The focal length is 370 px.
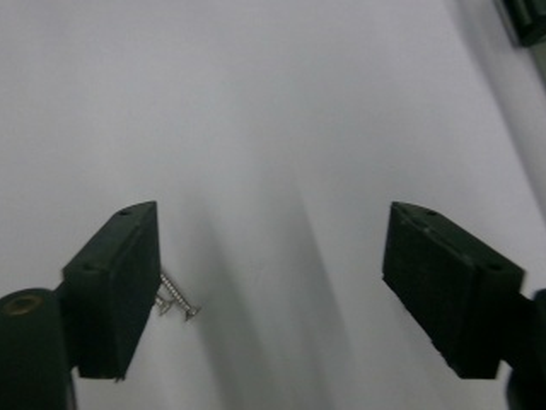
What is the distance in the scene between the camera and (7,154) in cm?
12.8

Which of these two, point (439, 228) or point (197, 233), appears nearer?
point (439, 228)

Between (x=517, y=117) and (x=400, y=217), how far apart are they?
9.6 cm

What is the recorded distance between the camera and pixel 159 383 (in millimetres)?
123

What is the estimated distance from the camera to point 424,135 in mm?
147

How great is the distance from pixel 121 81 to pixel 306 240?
0.092m

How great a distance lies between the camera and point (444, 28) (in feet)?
0.507

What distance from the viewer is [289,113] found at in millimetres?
142

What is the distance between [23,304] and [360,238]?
0.355ft

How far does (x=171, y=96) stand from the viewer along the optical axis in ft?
0.453

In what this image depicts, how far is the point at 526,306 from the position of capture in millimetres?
70

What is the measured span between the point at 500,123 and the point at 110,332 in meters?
0.155

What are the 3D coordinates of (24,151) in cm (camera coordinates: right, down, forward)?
(-9.2, -2.0, 12.9)

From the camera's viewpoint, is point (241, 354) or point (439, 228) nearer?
point (439, 228)

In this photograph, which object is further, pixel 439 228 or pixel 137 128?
pixel 137 128

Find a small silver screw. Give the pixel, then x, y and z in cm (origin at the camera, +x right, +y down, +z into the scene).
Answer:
(178, 296), at (-3.3, 3.2, 12.7)

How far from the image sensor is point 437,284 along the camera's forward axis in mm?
80

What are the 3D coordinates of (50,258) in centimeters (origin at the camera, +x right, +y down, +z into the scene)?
(-7.9, 1.9, 12.5)
